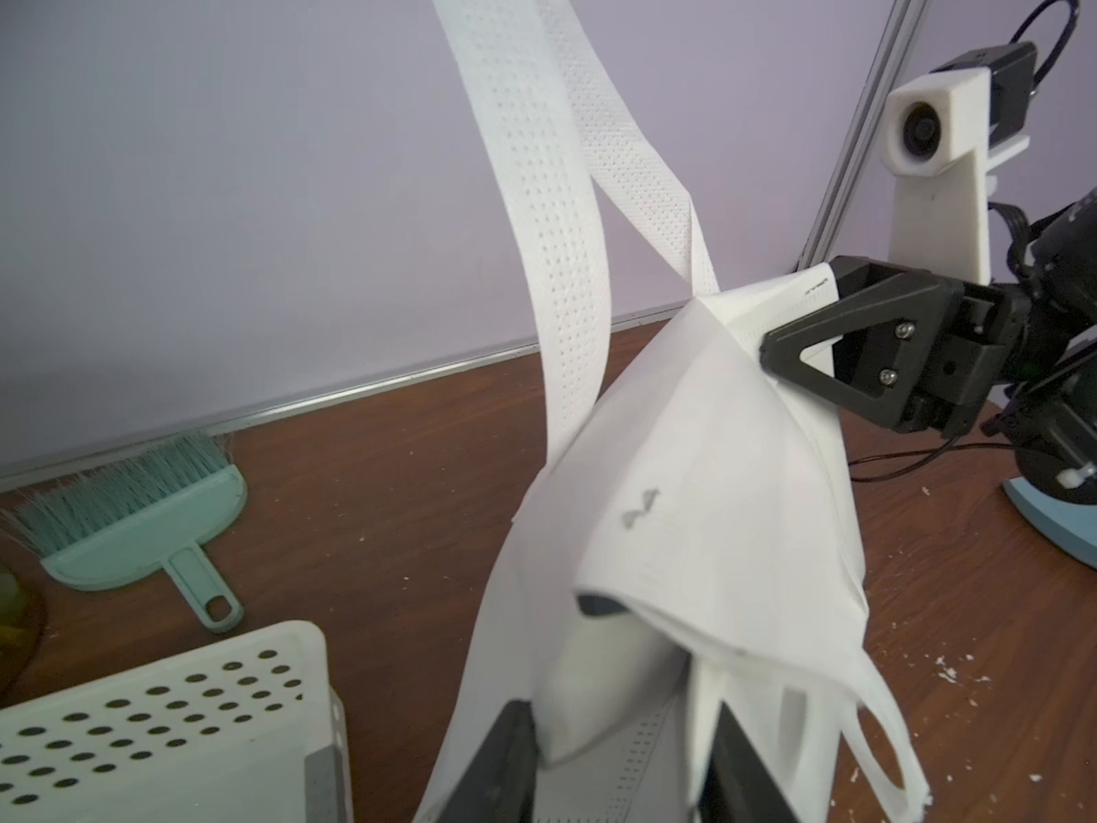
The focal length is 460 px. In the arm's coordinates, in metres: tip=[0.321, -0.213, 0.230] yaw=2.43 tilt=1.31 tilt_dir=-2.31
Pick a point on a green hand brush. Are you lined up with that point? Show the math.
Green hand brush: pixel (114, 527)
Spot straight below the gripper: below the image
Gap right in the image ≈ -0.345 m
Gap up in the image ≈ 0.174 m
Image right, in the arm's axes = (cos(yaw), sin(yaw)) = (cos(2.43), sin(2.43)) = (-0.757, 0.653)
Image up, in the arm's axes = (-sin(yaw), cos(yaw)) = (-0.653, -0.757)
Move = gap right * image right + gap up * image up = -0.345 * (-0.757, 0.653) + 0.174 * (-0.653, -0.757) = (0.148, -0.357) m
Goal = tip + move = (0.321, -0.213) + (0.148, -0.357) = (0.469, -0.570) m
Distance to move = sqrt(0.148^2 + (-0.357)^2) = 0.386 m
Lined up (within 0.02 m)? 0.386 >= 0.02, so no
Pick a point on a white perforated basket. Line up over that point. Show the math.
White perforated basket: pixel (206, 735)
Spot straight below the gripper: below the image
Gap right in the image ≈ -0.203 m
Gap up in the image ≈ 0.049 m
Image right, in the arm's axes = (cos(yaw), sin(yaw)) = (cos(2.43), sin(2.43)) = (-0.757, 0.653)
Image up, in the arm's axes = (-sin(yaw), cos(yaw)) = (-0.653, -0.757)
Move = gap right * image right + gap up * image up = -0.203 * (-0.757, 0.653) + 0.049 * (-0.653, -0.757) = (0.122, -0.170) m
Goal = tip + move = (0.321, -0.213) + (0.122, -0.170) = (0.443, -0.383) m
Distance to move = sqrt(0.122^2 + (-0.170)^2) = 0.209 m
Already lined up (within 0.02 m)? 0.209 >= 0.02, so no
